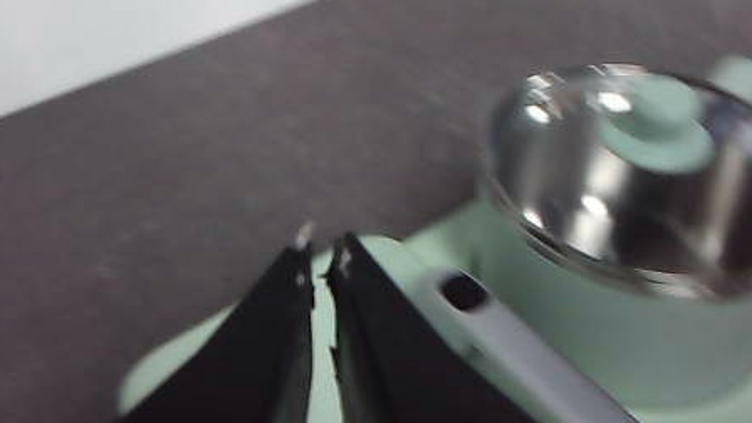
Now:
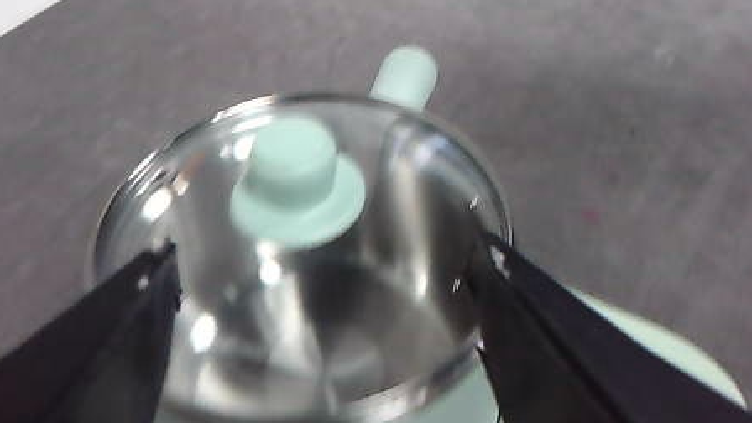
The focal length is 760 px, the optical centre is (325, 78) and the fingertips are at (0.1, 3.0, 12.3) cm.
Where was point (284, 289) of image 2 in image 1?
[597, 219]
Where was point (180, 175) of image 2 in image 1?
[549, 105]
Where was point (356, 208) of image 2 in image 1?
[702, 158]
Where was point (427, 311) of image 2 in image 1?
[713, 268]
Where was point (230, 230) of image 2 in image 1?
[576, 160]
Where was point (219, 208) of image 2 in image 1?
[569, 138]
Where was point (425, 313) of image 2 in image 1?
[712, 269]
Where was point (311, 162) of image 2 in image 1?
[679, 112]
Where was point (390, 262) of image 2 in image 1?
[690, 226]
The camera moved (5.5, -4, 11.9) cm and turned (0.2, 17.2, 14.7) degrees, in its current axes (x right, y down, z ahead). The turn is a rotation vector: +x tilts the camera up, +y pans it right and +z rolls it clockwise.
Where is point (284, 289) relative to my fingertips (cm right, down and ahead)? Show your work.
Same point in image 1: (597, 219)
Lens distortion: small
Without the rotation = (597, 219) rotated by (-0.2, -17.2, -14.7) degrees = (385, 172)
Shift in y = 172 - 289 = -117 px
Pixels from centre = 172 - 78 = 94 px
Depth = (focal length × move down - pixels from centre × move ahead) / shift = (760 × (-4) - 94 × 11.9) / (-117) = (-3040 - 1118.6) / (-117) = -4158.6 / (-117) = 35.5 cm
Right of the camera = (x - centre x) × depth / focal length = (284 - 325) × 35.5 / 760 = -1.9 cm
Down from the camera = (y - centre y) × depth / focal length = (289 - 78) × 35.5 / 760 = 9.9 cm
Offset = (right, down, depth) - fingertips = (-1.9, 9.9, 35.5) - (0.1, 3.0, 12.3) = (-2.0, 6.9, 23.2) cm
Between the fingers? no
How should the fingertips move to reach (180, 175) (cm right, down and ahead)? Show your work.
Same point in image 1: (549, 105)
Lens distortion: small
Without the rotation = (549, 105) rotated by (-0.2, -17.2, -14.7) degrees = (317, 80)
Shift in x = 317 - 180 = 137 px
Pixels from centre = 317 - 325 = -8 px
Depth = (focal length × move right - pixels from centre × move ahead) / shift = (760 × 5.5 - (-8) × 11.9) / 137 = (4180 - (-95.2)) / 137 = 4275.2 / 137 = 31.2 cm
Right of the camera = (x - centre x) × depth / focal length = (180 - 325) × 31.2 / 760 = -6.0 cm
Down from the camera = (y - centre y) × depth / focal length = (175 - 78) × 31.2 / 760 = 4.0 cm
Offset = (right, down, depth) - fingertips = (-6.0, 4.0, 31.2) - (0.1, 3.0, 12.3) = (-6.1, 1.0, 18.9) cm
Between the fingers? no
